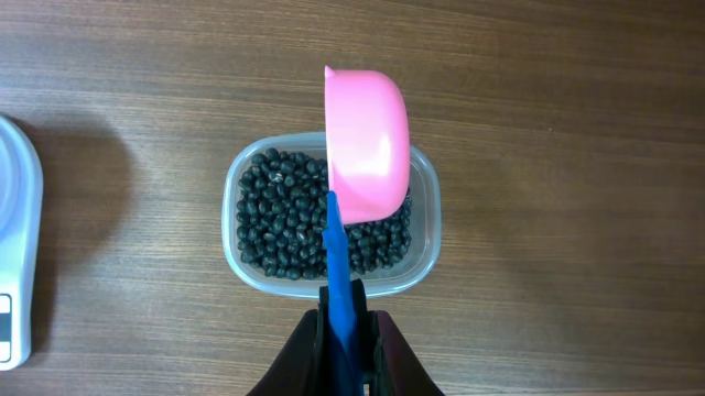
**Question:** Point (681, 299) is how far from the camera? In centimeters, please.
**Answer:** Approx. 35.2cm

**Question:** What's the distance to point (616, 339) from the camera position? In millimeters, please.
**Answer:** Approx. 342mm

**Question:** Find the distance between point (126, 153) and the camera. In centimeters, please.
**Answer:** Approx. 32.6cm

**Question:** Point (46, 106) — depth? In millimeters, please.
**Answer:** Approx. 326mm

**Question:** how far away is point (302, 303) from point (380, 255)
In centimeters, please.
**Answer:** Approx. 8.6cm

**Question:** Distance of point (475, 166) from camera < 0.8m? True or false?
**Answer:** True

